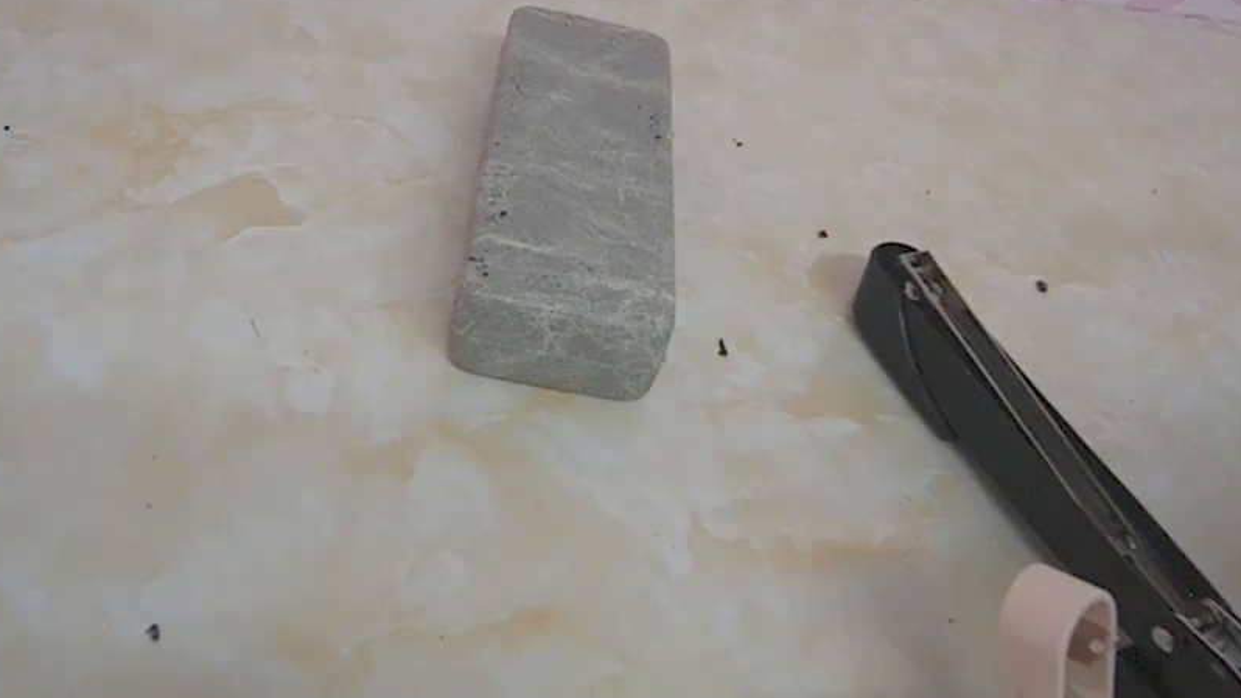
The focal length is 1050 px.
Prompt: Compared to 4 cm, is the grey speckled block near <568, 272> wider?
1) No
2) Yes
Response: 2) Yes

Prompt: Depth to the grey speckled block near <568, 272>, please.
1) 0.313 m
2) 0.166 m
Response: 1) 0.313 m

